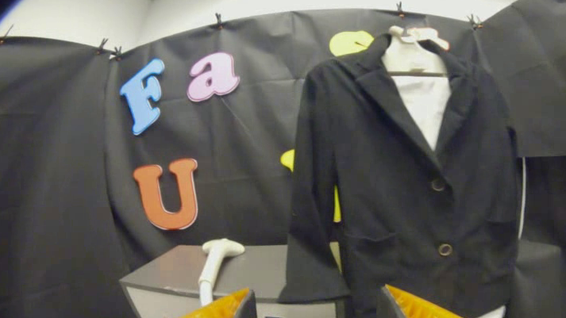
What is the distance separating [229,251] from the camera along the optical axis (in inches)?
15.57

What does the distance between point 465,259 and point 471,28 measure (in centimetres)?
90.0

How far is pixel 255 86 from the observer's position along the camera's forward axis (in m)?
0.69

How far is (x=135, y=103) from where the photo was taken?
28.68 inches

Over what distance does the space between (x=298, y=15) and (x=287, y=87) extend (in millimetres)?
298

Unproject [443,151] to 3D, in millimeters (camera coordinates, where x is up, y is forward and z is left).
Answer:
(17, 257, -180)

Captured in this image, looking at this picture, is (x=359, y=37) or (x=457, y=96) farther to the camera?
(x=359, y=37)

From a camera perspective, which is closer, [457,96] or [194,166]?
[457,96]

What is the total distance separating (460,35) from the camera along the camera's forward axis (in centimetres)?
62.6

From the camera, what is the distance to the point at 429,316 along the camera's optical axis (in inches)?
3.22

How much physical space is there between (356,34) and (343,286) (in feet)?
2.38

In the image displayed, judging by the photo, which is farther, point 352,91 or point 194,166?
point 194,166

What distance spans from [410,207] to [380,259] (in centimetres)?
7.9

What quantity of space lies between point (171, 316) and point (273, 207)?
0.41 metres

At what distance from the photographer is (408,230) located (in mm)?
256

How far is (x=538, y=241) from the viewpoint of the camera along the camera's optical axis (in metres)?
0.47

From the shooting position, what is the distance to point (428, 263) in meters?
0.24

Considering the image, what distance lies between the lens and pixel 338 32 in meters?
0.67

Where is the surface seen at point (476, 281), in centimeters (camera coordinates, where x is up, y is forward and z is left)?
(-16.7, 22.0, -23.8)

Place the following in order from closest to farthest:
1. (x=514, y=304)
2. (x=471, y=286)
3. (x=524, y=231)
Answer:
(x=471, y=286) → (x=514, y=304) → (x=524, y=231)

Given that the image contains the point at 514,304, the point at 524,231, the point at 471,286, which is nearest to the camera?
the point at 471,286

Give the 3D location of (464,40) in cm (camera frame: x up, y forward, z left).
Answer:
(49.7, 62.4, -56.9)

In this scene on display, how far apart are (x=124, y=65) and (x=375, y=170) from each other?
3.011 ft
